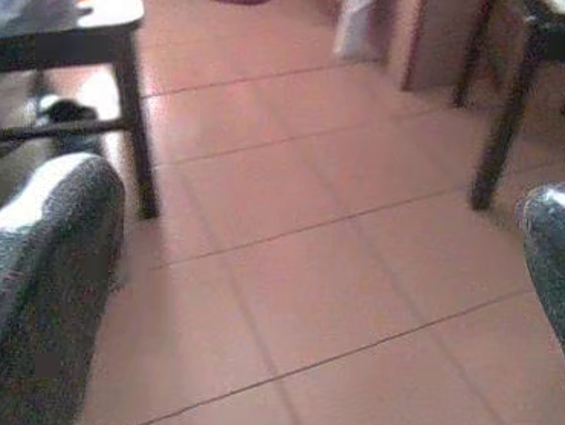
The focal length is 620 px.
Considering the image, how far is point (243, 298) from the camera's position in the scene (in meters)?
1.08

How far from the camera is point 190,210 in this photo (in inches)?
48.61

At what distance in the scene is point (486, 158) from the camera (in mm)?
1218

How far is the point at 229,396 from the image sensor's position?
95.0 cm

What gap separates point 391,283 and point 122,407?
49.2cm

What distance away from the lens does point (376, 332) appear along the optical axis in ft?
3.43

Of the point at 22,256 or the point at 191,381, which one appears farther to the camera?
the point at 191,381

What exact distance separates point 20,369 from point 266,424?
35.57 inches

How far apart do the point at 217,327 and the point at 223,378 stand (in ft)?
0.30

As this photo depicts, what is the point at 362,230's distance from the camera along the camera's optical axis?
4.004 ft

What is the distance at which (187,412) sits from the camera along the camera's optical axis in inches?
36.66

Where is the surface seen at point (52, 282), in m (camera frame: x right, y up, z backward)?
(-0.027, -0.008, -0.073)

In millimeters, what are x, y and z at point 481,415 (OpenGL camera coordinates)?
(296, -299, -953)

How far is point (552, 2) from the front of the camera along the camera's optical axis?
1113 millimetres

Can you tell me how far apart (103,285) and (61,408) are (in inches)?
0.80

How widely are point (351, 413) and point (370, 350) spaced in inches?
4.44

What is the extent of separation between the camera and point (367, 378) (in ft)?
3.23

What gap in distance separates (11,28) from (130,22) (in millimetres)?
167

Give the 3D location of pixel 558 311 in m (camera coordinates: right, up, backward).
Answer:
(0.041, -0.014, -0.093)
